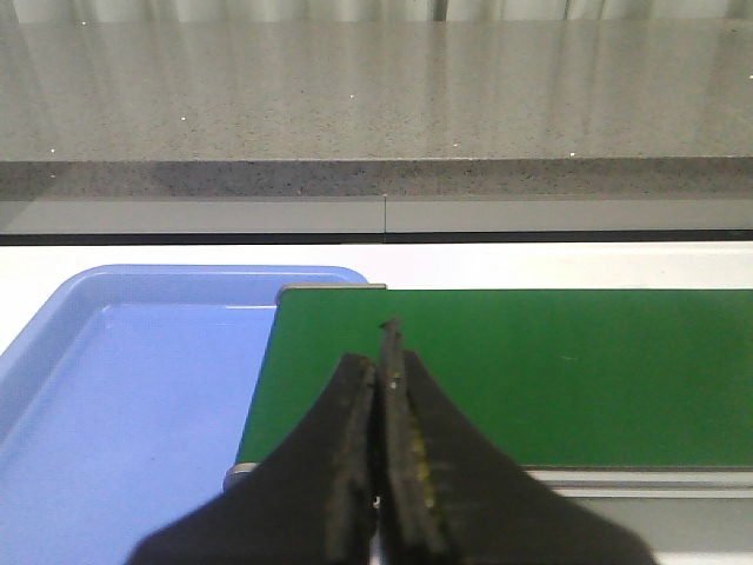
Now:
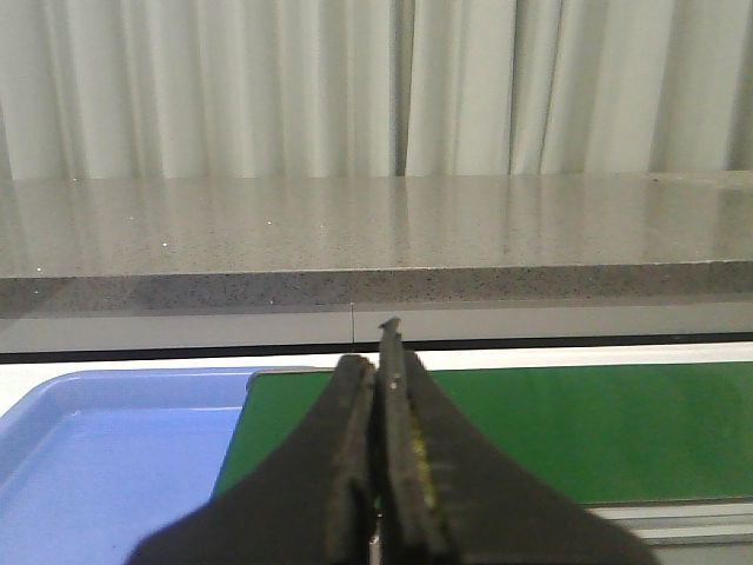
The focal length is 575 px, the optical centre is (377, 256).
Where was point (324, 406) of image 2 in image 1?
on the gripper
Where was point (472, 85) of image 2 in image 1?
out of view
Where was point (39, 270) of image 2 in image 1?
[52, 151]
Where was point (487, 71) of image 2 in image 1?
out of view
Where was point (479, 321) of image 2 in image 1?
[521, 215]
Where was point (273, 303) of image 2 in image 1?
[301, 192]
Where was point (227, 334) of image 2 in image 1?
[255, 222]
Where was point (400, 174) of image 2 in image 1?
[440, 18]
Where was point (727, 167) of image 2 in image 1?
out of view
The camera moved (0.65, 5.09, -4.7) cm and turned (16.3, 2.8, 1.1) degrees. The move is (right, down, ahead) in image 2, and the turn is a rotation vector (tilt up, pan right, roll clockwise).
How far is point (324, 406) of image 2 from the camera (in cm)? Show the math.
Match in image 1: it moves with the camera, so can't triangulate
Depth by eye ≈ 9.3 cm
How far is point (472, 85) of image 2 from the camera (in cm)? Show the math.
Match in image 1: out of view, so can't triangulate
Depth by eye ≈ 113.3 cm
